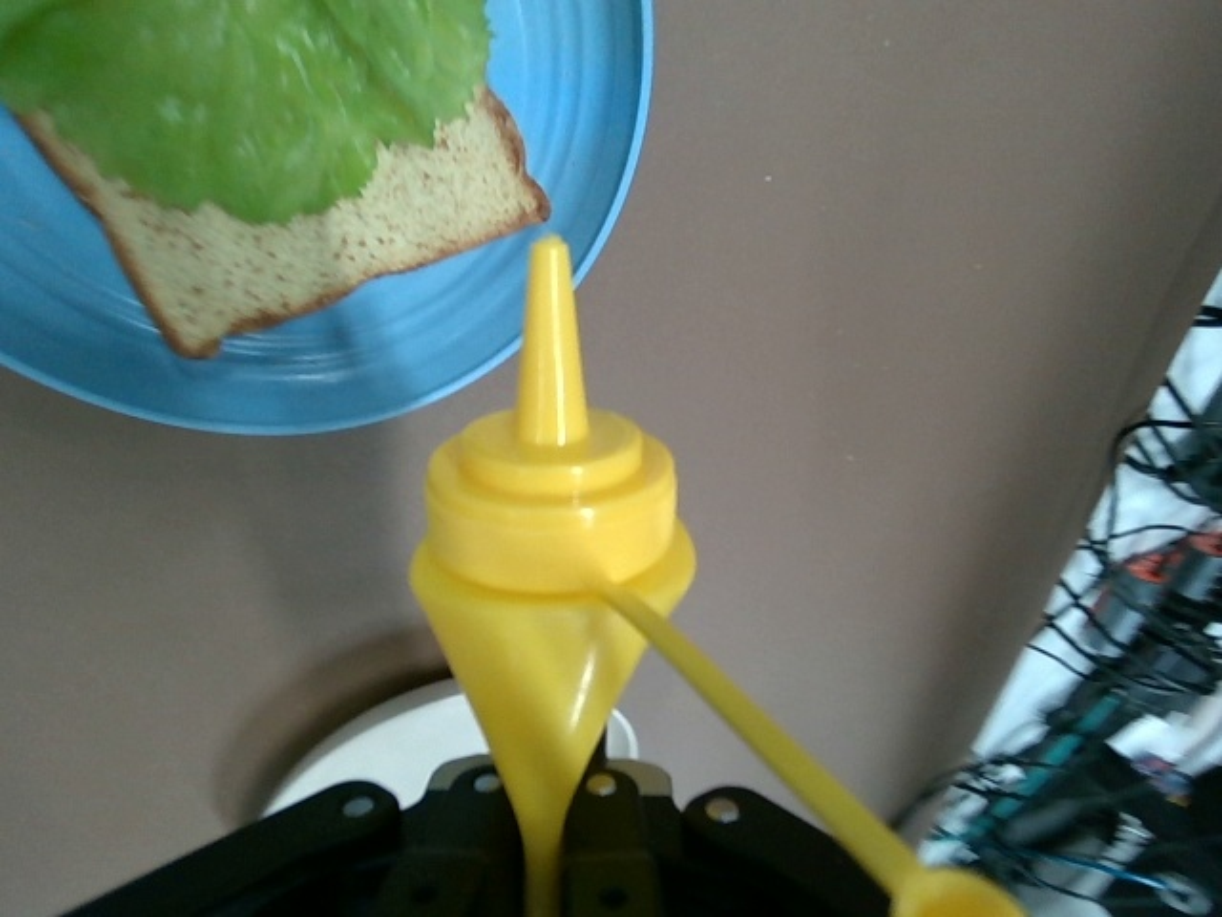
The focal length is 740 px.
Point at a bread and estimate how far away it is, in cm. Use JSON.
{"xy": [325, 239], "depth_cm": 20.5}
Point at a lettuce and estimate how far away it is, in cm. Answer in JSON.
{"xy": [247, 88], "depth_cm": 17.1}
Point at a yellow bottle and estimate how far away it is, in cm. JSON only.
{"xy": [548, 575], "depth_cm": 9.7}
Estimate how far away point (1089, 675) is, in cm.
65.5
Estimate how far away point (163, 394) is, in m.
0.209
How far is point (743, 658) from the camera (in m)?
0.447
